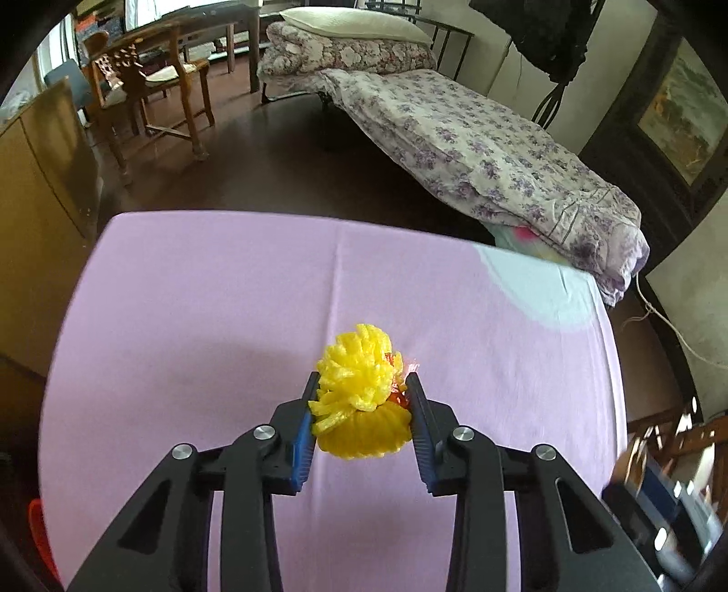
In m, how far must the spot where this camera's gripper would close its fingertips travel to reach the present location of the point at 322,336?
0.039

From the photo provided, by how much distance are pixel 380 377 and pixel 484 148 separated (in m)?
0.705

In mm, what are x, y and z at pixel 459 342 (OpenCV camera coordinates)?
(58, 20, 165)

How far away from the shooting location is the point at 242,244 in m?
0.174

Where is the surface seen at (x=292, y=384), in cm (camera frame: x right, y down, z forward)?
(-3.8, 3.9, 14.0)

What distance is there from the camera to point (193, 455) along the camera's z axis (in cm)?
6.2

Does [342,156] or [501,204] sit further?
[342,156]

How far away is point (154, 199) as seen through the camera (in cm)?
82.0

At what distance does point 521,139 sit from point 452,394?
41.21 inches

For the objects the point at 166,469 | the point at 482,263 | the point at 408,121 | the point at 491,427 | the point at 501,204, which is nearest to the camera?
the point at 166,469

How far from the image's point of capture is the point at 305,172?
3.142 feet

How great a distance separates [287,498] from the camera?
11.2cm

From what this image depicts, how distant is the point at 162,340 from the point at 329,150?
114.1 centimetres

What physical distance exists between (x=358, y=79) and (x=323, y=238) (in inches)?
35.52

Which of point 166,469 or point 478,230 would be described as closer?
point 166,469

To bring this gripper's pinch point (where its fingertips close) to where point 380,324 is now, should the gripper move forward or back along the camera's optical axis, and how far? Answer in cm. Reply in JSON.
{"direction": "forward", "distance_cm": 3.2}

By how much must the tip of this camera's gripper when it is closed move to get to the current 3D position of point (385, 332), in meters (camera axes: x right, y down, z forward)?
(0.012, -0.022, 0.030)

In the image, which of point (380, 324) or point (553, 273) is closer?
point (380, 324)

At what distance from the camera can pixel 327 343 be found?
15.3 centimetres

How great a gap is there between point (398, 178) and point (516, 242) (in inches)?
24.35

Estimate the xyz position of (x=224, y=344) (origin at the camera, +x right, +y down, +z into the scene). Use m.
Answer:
(-0.079, 0.020, 0.143)

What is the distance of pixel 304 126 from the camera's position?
3.710 feet

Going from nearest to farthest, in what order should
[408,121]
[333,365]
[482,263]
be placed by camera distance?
[333,365] → [482,263] → [408,121]

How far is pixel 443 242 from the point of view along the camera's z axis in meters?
0.201

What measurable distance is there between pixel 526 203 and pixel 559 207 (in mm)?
80

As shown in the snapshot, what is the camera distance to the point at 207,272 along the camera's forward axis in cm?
16.1

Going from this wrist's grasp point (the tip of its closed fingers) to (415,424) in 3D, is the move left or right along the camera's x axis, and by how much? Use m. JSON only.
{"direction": "right", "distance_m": 0.018}
